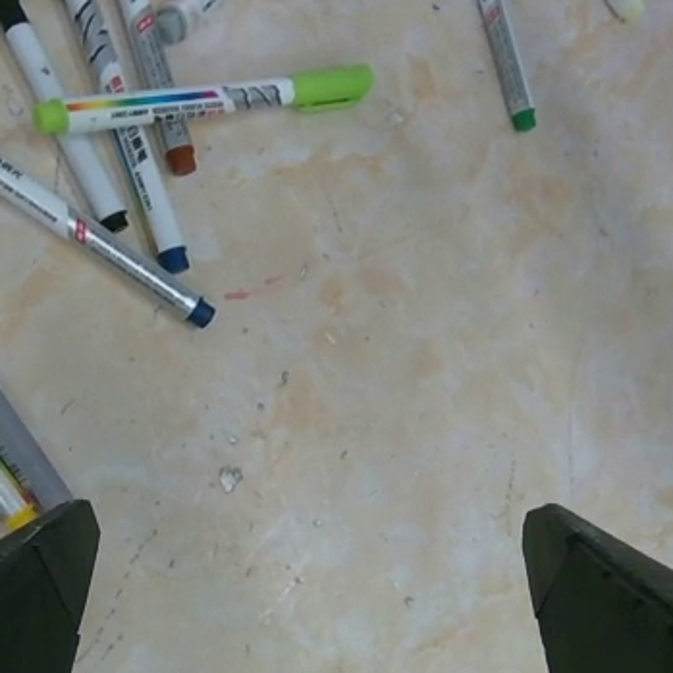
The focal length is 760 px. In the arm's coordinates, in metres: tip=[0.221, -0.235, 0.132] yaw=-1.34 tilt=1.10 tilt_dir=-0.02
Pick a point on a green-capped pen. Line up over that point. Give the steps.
Green-capped pen: at (321, 89)
Where the gripper would land: (159, 539)
Offset right in the image ≈ 0.052 m
Offset up in the image ≈ 0.172 m
Image right, in the arm's axes = (cos(yaw), sin(yaw)) = (cos(-1.34), sin(-1.34)) = (0.229, -0.973)
Image up, in the arm's axes = (-sin(yaw), cos(yaw)) = (0.973, 0.229)
Move = offset right * image right + offset up * image up = 0.052 * (0.229, -0.973) + 0.172 * (0.973, 0.229) = (0.179, -0.011) m
Goal = tip + move = (0.221, -0.235) + (0.179, -0.011) = (0.400, -0.246) m
Length of the move = sqrt(0.179^2 + (-0.011)^2) = 0.179 m
Lined up before moving (within 0.02 m)? 0.179 >= 0.02, so no
